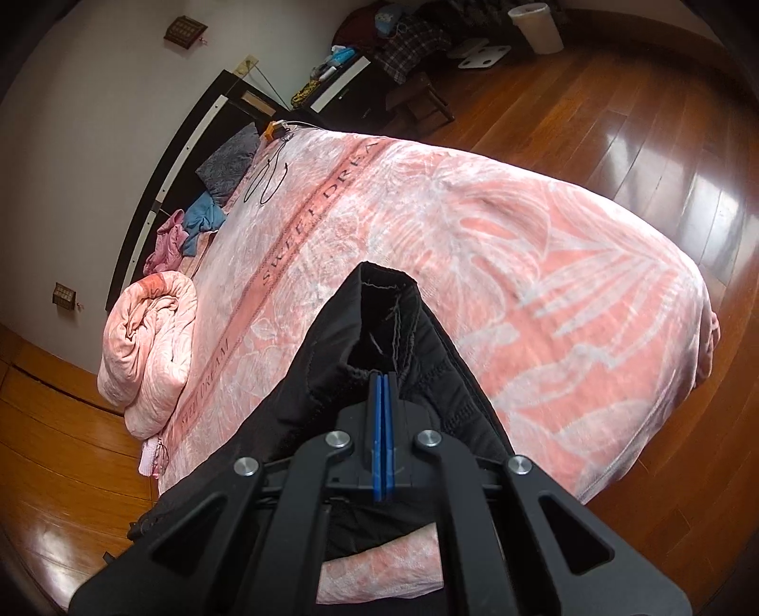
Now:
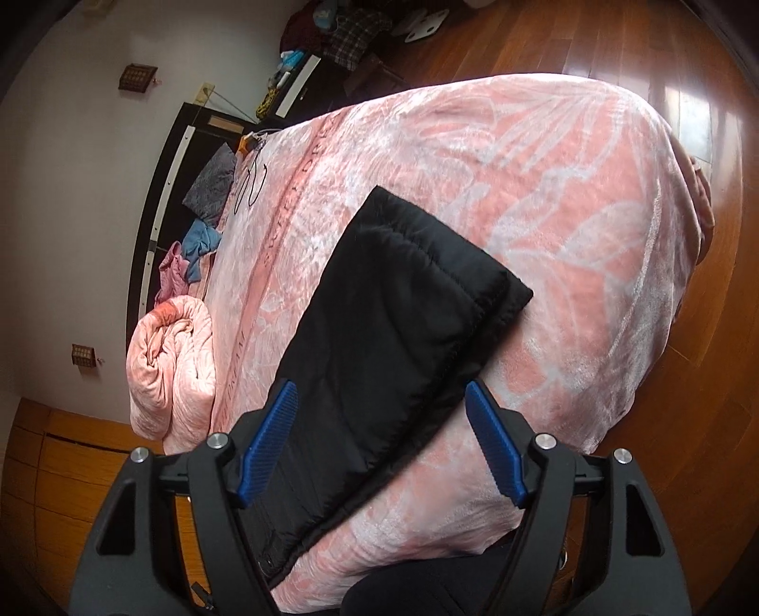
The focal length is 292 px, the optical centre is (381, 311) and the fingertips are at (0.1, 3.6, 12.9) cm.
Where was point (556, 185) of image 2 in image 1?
[581, 365]
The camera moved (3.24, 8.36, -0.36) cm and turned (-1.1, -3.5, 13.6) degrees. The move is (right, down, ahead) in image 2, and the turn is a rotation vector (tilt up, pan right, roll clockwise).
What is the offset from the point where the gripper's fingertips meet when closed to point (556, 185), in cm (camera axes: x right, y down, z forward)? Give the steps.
In image 1: (581, 365)
Lens distortion: too large to triangulate
Depth ≈ 15.7 cm
Right of the camera ≈ 11.7 cm
Down from the camera ≈ -8.5 cm
From the fingertips = (right, down, depth) - fingertips = (11.7, -8.5, 15.7) - (0.1, 3.6, 12.9) = (11.6, -12.1, 2.8) cm
If I closed now, would that point be between the fingertips? no
